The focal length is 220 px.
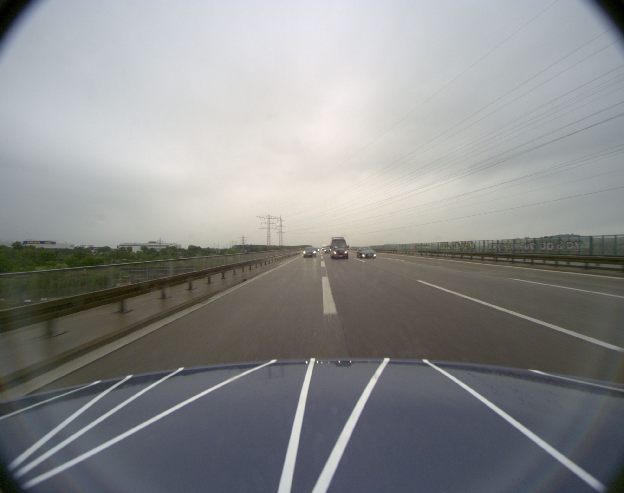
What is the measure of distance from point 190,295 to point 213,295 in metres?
0.70

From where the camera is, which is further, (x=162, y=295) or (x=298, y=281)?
(x=298, y=281)

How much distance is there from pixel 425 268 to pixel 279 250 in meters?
18.4

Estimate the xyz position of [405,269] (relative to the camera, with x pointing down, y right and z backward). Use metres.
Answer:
(1.29, 5.99, -14.22)

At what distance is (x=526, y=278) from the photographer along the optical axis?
946 centimetres

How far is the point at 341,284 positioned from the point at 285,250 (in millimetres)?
24959

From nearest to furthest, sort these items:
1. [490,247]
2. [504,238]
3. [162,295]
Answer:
[162,295] → [504,238] → [490,247]

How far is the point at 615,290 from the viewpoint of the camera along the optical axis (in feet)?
22.5

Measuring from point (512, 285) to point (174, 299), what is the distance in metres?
11.7

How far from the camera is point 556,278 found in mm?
9424

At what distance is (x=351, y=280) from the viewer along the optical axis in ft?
33.9

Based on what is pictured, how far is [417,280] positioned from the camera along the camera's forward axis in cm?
980

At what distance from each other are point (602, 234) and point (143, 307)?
43.2m

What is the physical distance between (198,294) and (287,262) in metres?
15.2

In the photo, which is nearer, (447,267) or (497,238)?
(447,267)

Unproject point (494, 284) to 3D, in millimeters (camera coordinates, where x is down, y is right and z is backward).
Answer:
(1351, 6937, -8380)

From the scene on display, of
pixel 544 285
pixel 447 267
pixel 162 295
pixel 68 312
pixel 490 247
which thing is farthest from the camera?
pixel 490 247

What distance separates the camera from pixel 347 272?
1338 cm

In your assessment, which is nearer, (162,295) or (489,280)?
(162,295)

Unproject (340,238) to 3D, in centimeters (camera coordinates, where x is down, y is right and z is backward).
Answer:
(-162, 406, -3305)

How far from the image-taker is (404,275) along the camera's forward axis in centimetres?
1120

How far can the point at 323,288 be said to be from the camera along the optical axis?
8.58 m

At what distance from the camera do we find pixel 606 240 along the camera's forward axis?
2526 cm
